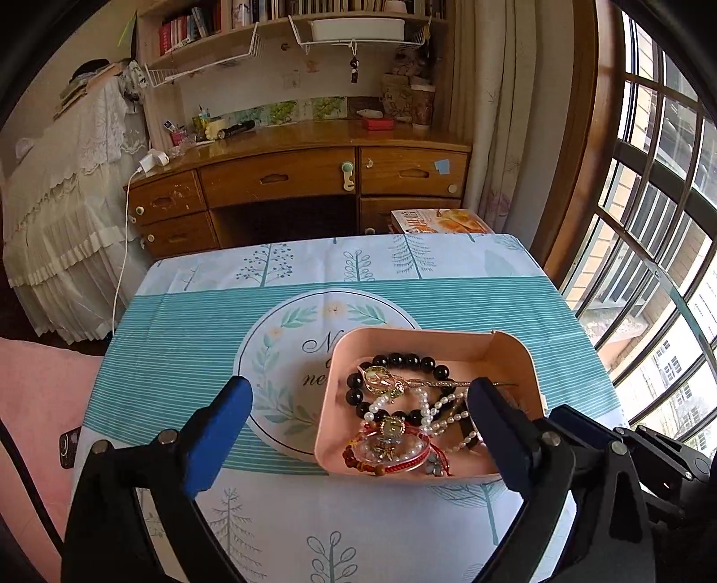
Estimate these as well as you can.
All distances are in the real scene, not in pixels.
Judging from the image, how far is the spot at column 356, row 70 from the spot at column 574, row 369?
980 millimeters
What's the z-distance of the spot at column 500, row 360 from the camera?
239 millimeters
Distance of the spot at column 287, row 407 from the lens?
236 millimeters
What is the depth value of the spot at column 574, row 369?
243 millimeters
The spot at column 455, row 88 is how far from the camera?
669 millimeters
